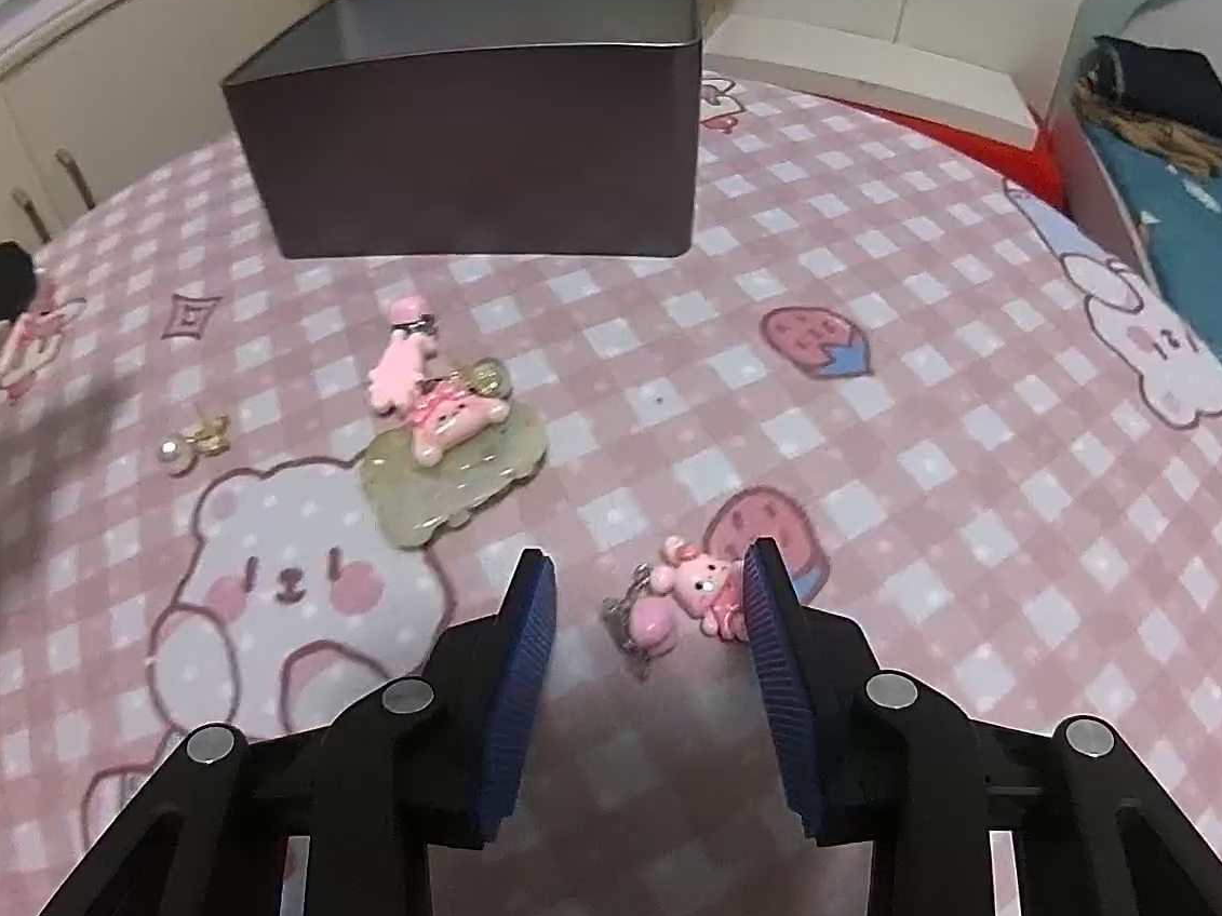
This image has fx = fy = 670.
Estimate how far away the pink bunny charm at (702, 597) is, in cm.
13.4
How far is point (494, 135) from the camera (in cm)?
16.9
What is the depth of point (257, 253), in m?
0.21
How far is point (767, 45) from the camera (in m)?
1.14
